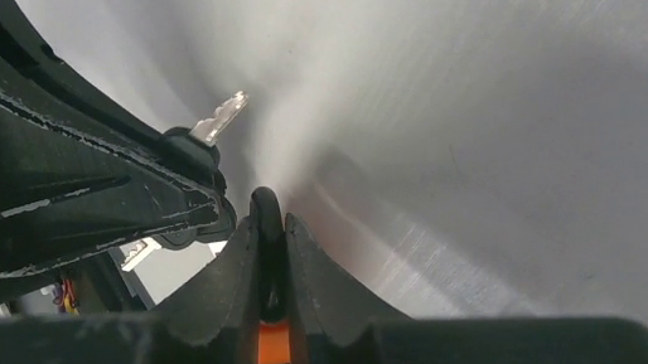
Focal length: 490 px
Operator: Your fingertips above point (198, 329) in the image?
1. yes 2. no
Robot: 1
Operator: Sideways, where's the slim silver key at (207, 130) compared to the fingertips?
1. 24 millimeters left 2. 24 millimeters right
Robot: 1
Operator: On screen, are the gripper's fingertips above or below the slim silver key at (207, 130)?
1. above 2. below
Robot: 2
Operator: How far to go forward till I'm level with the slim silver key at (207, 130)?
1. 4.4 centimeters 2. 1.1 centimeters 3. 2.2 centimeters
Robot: 1
